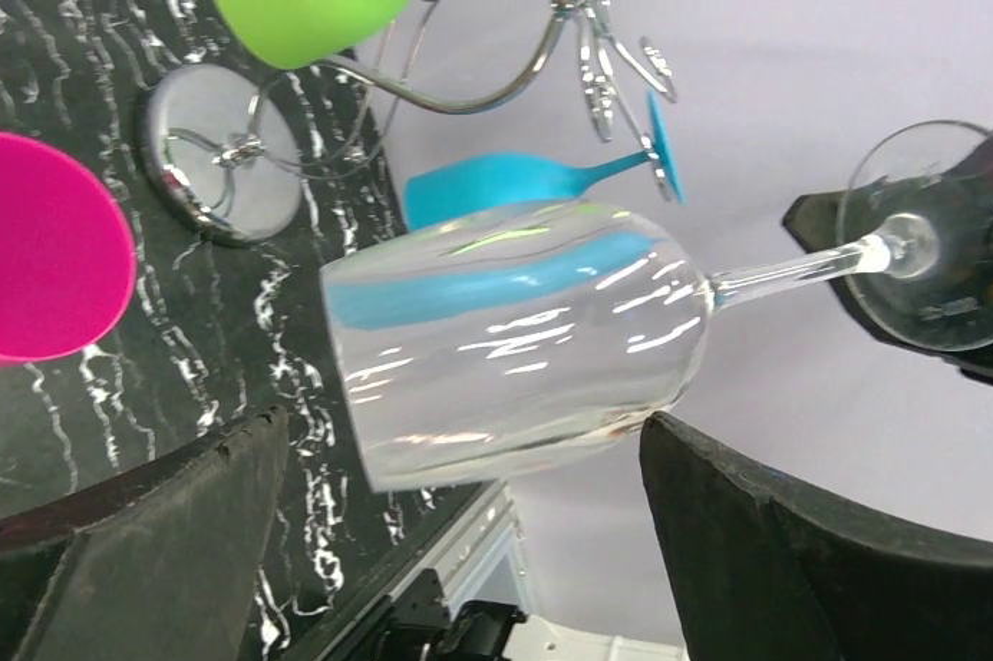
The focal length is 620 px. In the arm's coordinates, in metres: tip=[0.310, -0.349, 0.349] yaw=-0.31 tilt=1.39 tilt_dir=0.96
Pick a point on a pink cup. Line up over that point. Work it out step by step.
Pink cup: at (2, 232)
Spot straight below the gripper: (461, 423)
Offset right in the picture ≈ -0.032 m
Offset up in the picture ≈ 0.102 m
Picture right, in the arm's axes = (cos(yaw), sin(yaw)) = (cos(-0.31), sin(-0.31)) = (0.952, -0.305)
Picture up, in the arm's axes = (-sin(yaw), cos(yaw)) = (0.305, 0.952)
Move = offset right × picture right + offset up × picture up = -0.032 × (0.952, -0.305) + 0.102 × (0.305, 0.952) = (0.001, 0.107) m
Target = tip + move = (0.310, -0.349) + (0.001, 0.107) = (0.311, -0.242) m
Distance to move = √(0.001² + 0.107²) = 0.107 m
Lined up already (within 0.02 m)? 0.107 ≥ 0.02, so no
